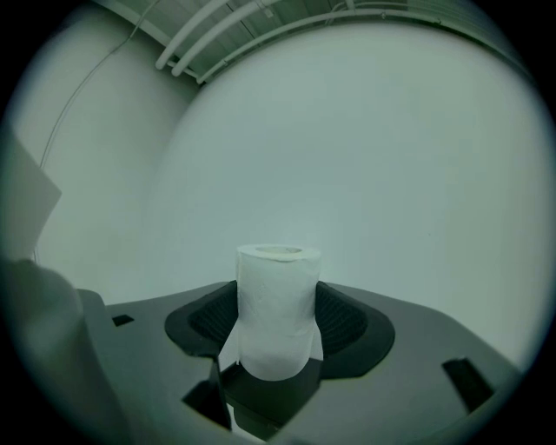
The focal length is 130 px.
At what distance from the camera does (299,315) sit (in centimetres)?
8.8

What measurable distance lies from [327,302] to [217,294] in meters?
0.07

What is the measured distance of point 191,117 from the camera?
63.4cm

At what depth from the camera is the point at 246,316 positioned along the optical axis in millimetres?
89

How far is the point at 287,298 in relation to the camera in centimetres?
8.5

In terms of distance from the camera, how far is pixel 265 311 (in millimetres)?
86

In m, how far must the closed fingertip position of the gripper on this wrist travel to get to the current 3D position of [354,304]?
0.07

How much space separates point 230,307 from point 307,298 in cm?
5.7

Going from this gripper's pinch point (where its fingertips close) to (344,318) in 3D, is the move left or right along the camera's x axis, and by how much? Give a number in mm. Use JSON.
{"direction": "right", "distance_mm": 43}

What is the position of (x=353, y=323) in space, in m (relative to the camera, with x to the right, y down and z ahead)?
(0.038, 0.053, 0.052)

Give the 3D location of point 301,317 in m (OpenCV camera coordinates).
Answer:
(0.018, 0.076, 0.089)

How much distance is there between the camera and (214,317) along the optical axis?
0.202 feet

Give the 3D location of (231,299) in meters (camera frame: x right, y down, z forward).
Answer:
(-0.035, 0.057, 0.084)

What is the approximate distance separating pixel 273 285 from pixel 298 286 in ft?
0.06

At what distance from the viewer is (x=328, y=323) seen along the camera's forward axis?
0.07m

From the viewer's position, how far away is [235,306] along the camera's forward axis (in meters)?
0.09

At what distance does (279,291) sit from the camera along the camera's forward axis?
0.276 feet

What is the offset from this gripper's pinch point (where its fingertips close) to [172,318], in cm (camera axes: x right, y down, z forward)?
(-4.1, -0.9, -6.6)

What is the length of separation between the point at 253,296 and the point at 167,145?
1190mm

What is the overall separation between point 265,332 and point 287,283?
4.7 centimetres

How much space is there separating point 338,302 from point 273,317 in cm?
4.9
